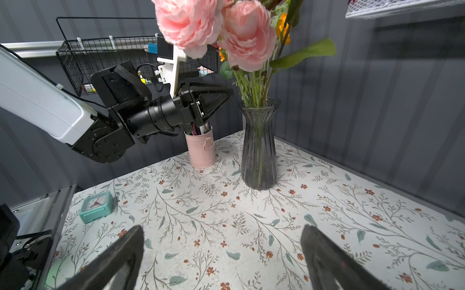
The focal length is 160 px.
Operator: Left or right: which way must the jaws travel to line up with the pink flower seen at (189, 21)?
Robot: Left, I think.
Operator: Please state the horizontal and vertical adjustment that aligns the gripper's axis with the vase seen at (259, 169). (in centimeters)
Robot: The sideways and vertical offset from the gripper's axis to the vase seen at (259, 169) is 8.2 cm right and 15.3 cm down.
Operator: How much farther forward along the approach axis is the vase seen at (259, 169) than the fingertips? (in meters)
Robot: It's 0.276 m.
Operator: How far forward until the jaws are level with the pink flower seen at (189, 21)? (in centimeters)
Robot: Roughly 14.1 cm.
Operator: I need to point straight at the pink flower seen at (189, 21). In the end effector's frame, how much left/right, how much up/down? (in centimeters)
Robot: It's 3.9 cm left and 11.7 cm up in the gripper's frame.
